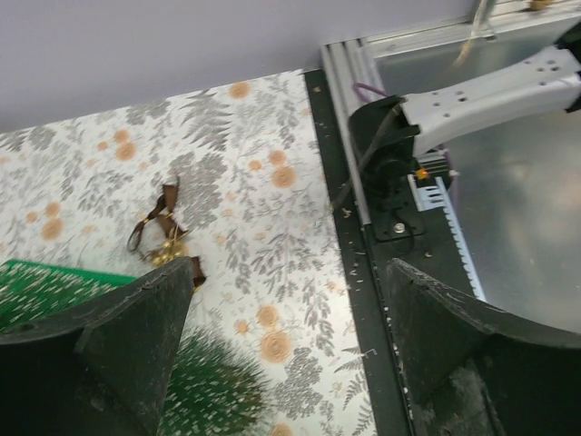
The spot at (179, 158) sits 622 millimeters from the camera.
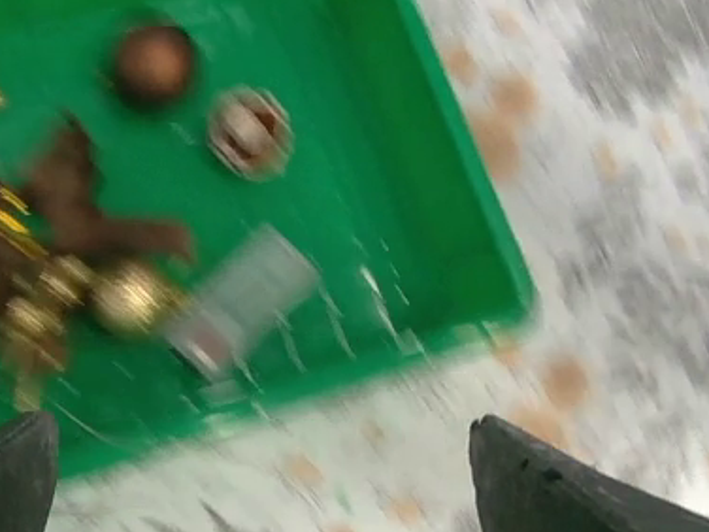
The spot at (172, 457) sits 339 millimeters from the camera.
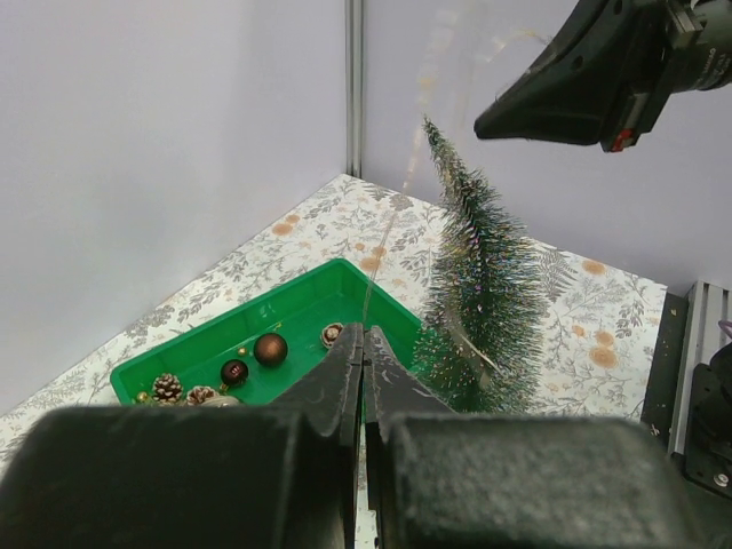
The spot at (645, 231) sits 798 millimeters from the camera.
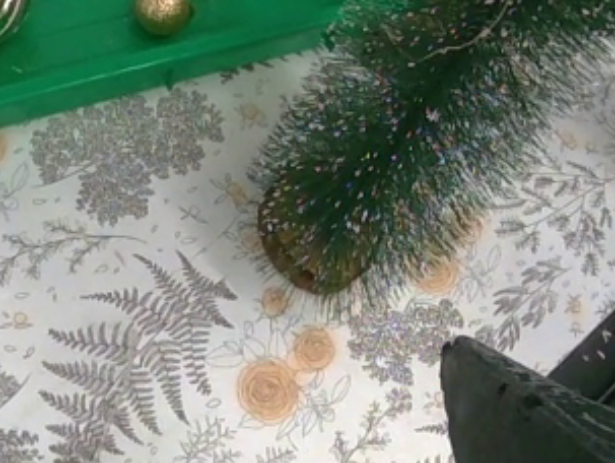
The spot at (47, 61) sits 517 millimeters from the camera.
